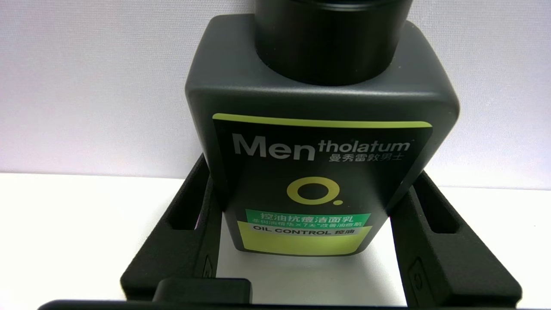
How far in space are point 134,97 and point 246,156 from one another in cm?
7.5

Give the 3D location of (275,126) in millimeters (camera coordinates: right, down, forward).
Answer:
(-1, -7, 68)

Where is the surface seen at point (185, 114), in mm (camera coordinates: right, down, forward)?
(-43, -20, 129)

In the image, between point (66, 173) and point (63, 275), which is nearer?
point (63, 275)

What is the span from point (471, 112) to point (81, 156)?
0.202 meters

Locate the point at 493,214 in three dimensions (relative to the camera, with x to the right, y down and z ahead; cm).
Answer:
(12.5, 3.3, 16.1)

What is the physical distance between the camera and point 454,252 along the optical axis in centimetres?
7.2

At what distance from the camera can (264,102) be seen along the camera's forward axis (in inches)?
2.48

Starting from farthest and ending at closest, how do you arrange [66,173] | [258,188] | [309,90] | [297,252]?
[66,173]
[297,252]
[258,188]
[309,90]

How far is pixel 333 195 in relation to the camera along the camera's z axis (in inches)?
3.52

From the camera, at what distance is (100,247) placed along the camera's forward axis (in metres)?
0.143

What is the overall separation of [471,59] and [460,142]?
0.164ft

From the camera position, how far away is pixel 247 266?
0.138 meters

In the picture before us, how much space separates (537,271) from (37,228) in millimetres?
262

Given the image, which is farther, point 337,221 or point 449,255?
point 337,221

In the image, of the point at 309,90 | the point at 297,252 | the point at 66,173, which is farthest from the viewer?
the point at 66,173

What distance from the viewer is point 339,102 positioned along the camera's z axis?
0.062 metres

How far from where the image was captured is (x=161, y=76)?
0.113m

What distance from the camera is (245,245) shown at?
0.124m

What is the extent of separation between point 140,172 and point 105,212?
28 mm

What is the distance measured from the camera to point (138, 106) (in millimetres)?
126

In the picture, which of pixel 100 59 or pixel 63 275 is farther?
pixel 63 275

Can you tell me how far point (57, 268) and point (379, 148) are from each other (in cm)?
16.0
